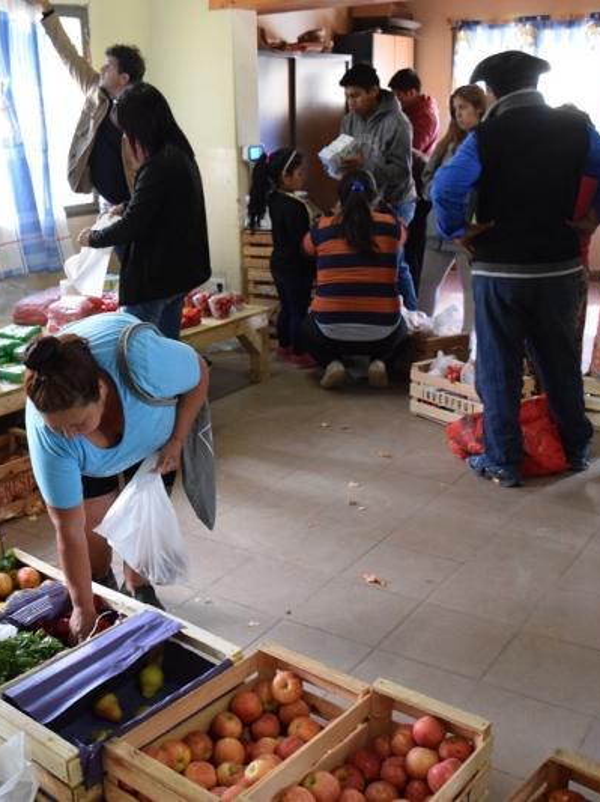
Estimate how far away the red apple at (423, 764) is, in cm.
202.0
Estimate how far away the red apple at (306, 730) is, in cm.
218.0
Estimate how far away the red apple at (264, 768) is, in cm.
201.2
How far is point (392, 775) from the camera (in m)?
2.033
